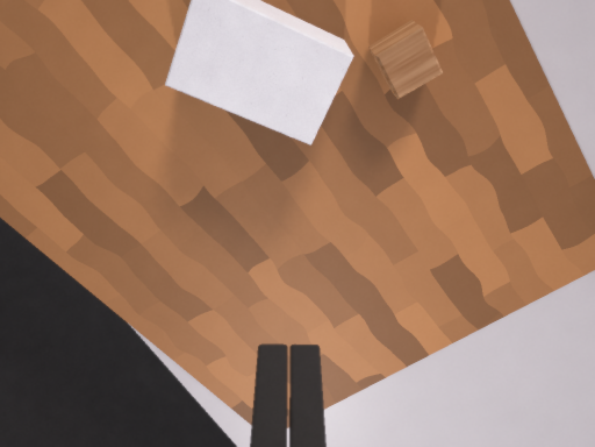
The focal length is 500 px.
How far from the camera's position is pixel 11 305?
700 millimetres

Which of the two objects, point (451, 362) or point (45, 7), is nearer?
point (45, 7)

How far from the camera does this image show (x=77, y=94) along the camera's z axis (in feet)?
0.919

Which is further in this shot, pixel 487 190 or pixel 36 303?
pixel 36 303

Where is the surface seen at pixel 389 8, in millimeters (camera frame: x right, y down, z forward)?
(48, -112, 262)

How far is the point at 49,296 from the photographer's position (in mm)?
776

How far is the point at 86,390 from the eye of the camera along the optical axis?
2.516 ft

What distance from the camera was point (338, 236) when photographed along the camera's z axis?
332 millimetres

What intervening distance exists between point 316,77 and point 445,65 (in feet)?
0.281

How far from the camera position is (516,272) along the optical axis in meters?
0.350

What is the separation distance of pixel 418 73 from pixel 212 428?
977mm

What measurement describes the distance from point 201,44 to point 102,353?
73.3 centimetres

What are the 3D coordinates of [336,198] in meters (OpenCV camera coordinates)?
(0.025, -0.016, 0.317)

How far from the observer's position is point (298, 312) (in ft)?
1.190

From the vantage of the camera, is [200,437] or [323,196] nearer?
[323,196]

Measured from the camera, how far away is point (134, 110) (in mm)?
285

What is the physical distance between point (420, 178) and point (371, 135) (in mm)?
43

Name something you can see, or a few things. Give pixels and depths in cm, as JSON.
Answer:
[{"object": "block", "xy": [259, 64], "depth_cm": 23.3}, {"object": "cube", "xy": [406, 58], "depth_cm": 25.0}]
